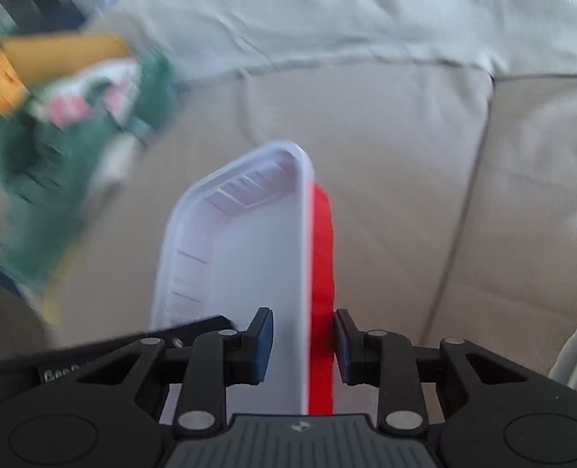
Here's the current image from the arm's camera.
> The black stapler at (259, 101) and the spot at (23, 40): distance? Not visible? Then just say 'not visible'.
not visible
> Camera-to-spot at (80, 117) range?
approximately 53.1 cm
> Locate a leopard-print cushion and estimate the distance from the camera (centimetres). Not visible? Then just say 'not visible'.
not visible
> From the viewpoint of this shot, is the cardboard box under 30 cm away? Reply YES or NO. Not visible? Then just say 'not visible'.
not visible
> Point to a green floral cloth, then give the depth in centimetres. Not visible? Then just say 'not visible'.
(60, 180), 57.2 cm
